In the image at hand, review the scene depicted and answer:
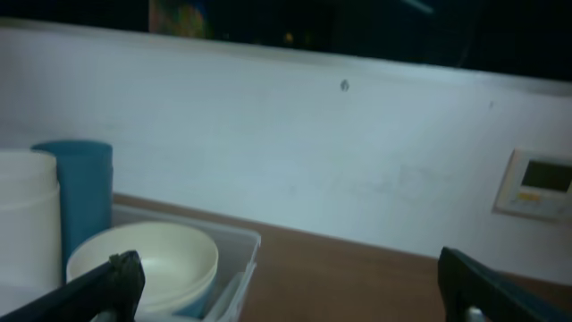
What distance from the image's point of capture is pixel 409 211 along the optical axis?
2.050 feet

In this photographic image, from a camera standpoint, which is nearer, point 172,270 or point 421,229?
point 172,270

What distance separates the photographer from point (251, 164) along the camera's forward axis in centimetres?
66.4

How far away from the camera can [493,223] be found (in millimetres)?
598

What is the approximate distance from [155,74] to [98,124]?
0.673 feet

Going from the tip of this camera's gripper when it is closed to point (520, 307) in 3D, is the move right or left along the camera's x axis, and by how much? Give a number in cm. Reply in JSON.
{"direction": "right", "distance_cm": 5.1}

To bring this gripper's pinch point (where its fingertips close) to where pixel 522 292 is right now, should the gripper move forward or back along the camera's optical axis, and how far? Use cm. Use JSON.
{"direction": "back", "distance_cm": 2.9}

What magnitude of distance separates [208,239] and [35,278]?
7.65 inches

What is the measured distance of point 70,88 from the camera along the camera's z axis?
0.703 meters

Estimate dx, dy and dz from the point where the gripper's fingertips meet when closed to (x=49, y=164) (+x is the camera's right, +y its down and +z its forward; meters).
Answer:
(-0.257, -0.030, 0.221)

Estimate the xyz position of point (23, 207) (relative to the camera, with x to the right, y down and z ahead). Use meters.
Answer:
(-0.261, 0.047, 0.288)

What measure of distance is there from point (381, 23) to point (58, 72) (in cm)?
75.1

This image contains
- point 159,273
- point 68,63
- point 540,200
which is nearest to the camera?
point 159,273

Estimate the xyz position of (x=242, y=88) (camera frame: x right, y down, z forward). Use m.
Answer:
(-0.088, -0.153, 0.627)

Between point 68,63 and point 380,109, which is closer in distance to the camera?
point 380,109

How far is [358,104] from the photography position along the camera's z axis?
0.592m

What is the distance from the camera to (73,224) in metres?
0.373

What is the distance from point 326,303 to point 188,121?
1.564 ft

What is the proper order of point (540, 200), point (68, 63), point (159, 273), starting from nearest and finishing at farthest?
point (159, 273) → point (540, 200) → point (68, 63)

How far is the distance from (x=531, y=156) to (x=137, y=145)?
84.6 centimetres

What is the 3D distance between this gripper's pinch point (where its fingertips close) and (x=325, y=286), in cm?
44.2

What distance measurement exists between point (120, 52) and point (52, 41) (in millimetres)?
181

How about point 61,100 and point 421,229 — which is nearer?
point 421,229

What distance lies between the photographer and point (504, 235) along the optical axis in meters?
0.600

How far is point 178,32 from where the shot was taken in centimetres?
63.6

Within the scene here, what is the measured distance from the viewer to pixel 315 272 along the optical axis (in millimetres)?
527

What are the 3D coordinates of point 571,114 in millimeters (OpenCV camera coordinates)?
(526, -84, 526)
